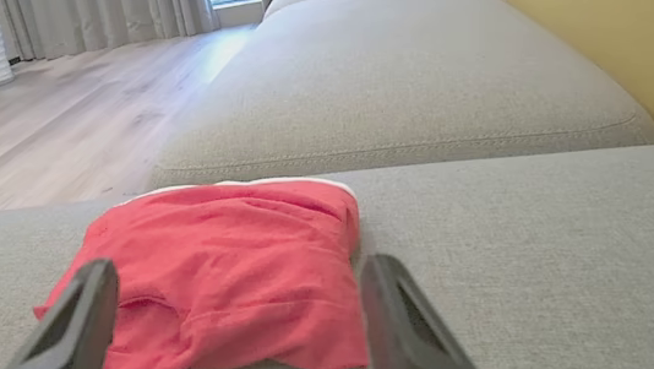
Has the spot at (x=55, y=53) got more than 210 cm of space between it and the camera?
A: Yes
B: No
A
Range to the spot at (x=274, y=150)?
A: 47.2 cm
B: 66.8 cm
B
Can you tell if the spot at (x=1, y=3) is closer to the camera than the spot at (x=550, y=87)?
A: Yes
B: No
B
